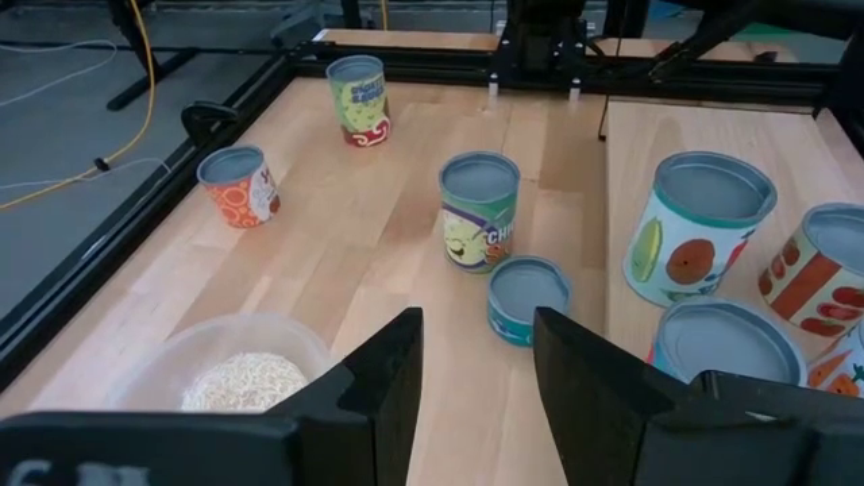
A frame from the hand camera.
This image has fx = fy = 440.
(1) If a function returns true when its first argument is nearer the camera, does `check(the green can at pixel column 479, row 209, the yellow can at pixel column 357, row 97)` return true?
Solution: Yes.
(2) Which half of a non-mirrored copy of this photo contains the orange can at pixel column 240, row 185, right or left?
Solution: Left.
(3) Cutting a taut straight cable from the camera to each object, which object, the green can at pixel column 479, row 209 or the yellow can at pixel column 357, row 97, gets the longer cable?
Solution: The yellow can.
(4) If paint floods the photo upward from the bottom, does the orange can at pixel column 240, row 185 stay clear of it longer than the yellow can at pixel column 357, row 97?
Solution: No.
(5) After a horizontal flip (left swapped with right), which half of the image would the orange can at pixel column 240, row 185 be in, left or right?
Solution: Right.
(6) If the screen darkens row by row starting at the top, which of the yellow can at pixel column 357, row 97 or the orange can at pixel column 240, row 185 goes dark first?
Solution: The yellow can.
